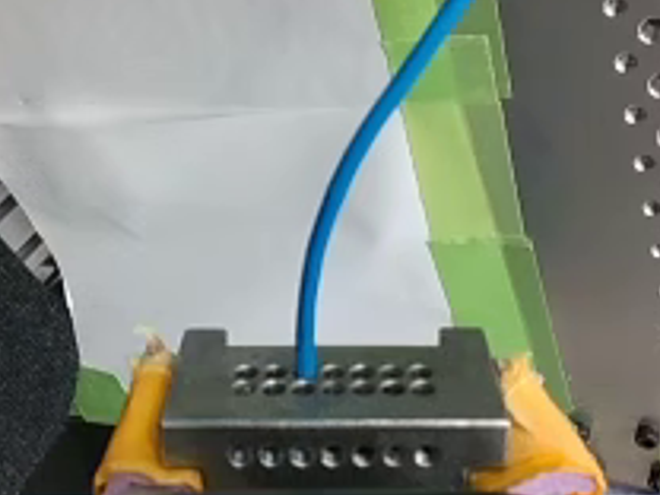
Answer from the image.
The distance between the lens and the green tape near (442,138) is thirty-six centimetres.
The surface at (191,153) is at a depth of forty-three centimetres.
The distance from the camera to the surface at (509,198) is thirty-seven centimetres.
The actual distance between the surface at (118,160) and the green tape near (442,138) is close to eighteen centimetres.
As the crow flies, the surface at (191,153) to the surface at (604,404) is twenty-two centimetres.
